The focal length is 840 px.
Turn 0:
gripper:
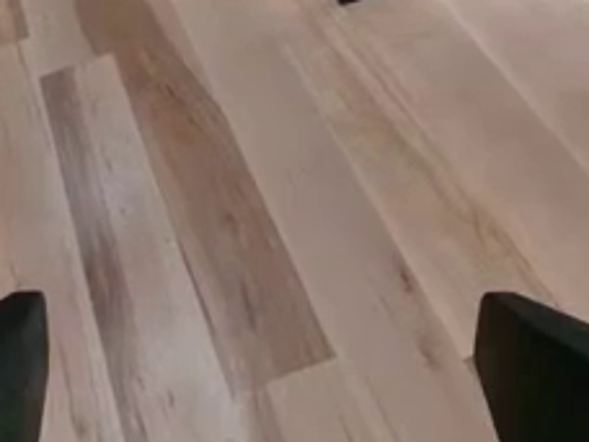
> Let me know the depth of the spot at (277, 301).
around 36.0 centimeters
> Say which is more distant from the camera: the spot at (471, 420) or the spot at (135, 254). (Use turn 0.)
the spot at (135, 254)
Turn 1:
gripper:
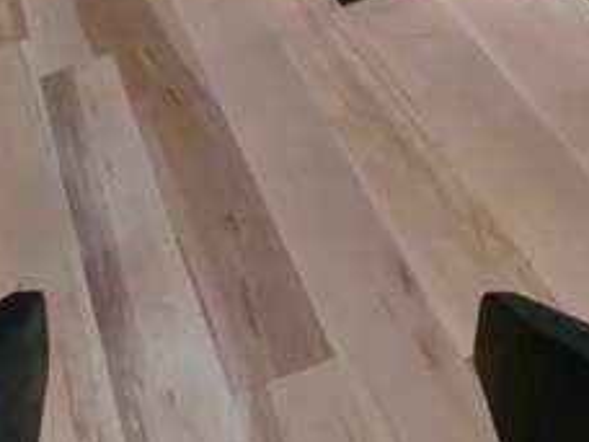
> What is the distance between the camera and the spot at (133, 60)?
around 47.2 centimeters
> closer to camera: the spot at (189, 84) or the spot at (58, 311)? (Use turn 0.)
the spot at (58, 311)
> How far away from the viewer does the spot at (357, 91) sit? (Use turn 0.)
around 43.5 centimeters
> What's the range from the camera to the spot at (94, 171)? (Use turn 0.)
around 42.0 centimeters
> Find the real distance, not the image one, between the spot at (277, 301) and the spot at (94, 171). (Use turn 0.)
around 12.6 centimeters
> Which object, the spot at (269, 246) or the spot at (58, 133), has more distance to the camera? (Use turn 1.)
the spot at (58, 133)
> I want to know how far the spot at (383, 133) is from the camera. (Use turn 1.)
around 41.4 centimeters
